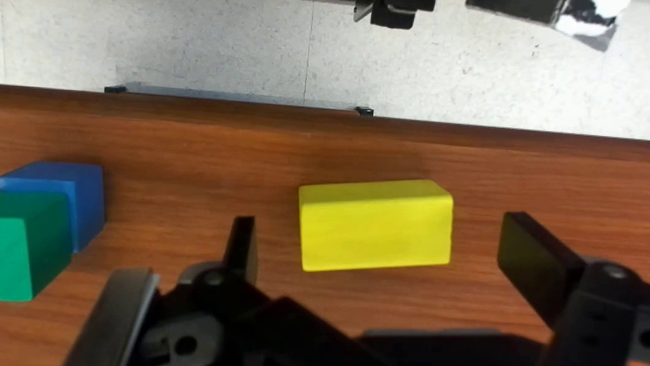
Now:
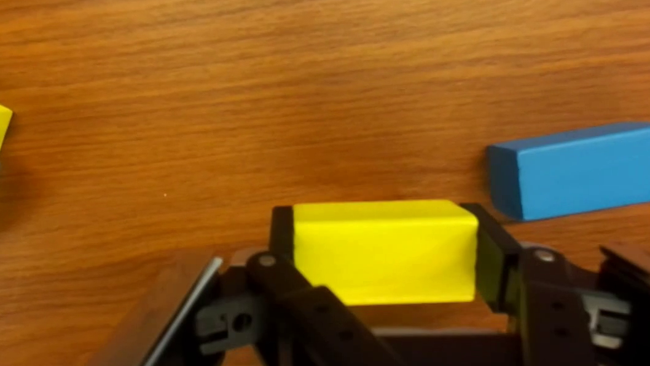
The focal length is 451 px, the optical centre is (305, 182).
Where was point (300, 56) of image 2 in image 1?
out of view
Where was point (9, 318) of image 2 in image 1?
out of view
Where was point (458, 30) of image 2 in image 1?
out of view
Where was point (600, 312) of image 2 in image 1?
on the gripper
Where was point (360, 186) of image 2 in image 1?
out of view
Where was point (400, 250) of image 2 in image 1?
out of view
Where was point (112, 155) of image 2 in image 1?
out of view
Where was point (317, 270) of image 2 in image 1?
out of view
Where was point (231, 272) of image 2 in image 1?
on the gripper
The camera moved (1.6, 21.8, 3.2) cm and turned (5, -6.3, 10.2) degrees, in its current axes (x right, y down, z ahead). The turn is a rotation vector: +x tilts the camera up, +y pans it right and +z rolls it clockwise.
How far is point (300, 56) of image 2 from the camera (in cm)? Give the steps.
In image 1: out of view, so can't triangulate
Depth by eye ≈ 19.3 cm
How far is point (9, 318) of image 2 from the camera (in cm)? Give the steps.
In image 1: out of view, so can't triangulate
Depth by eye ≈ 22.0 cm
